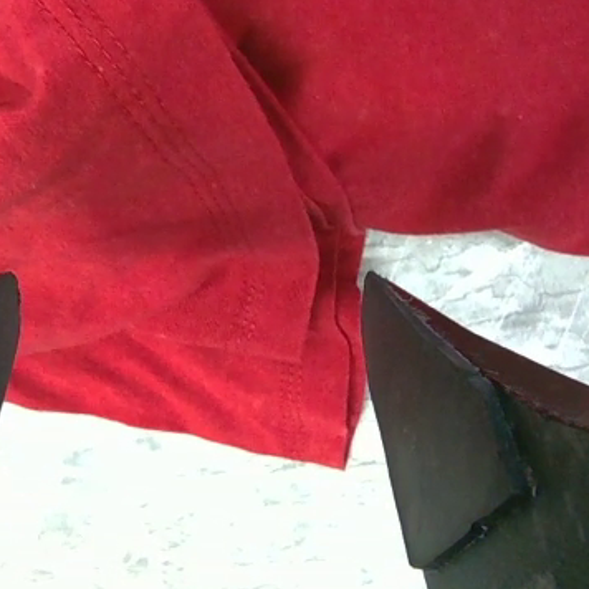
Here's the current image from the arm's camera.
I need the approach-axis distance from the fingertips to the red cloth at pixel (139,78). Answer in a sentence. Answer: The gripper's remaining advance to be level with the red cloth at pixel (139,78) is 2 cm.
